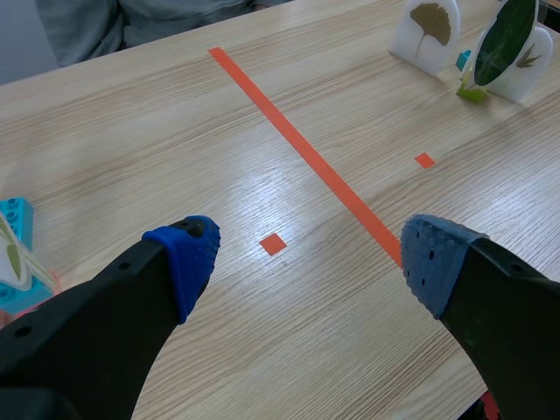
| Euclidean distance the dark green leaf card at [507, 33] to pixel [143, 145] | 44.7 centimetres |
| measured depth of the blue brick at [13, 214] | 31.9 centimetres |
| greater camera distance (pixel [83, 313], the ginkgo card at [429, 24]) | the ginkgo card at [429, 24] |
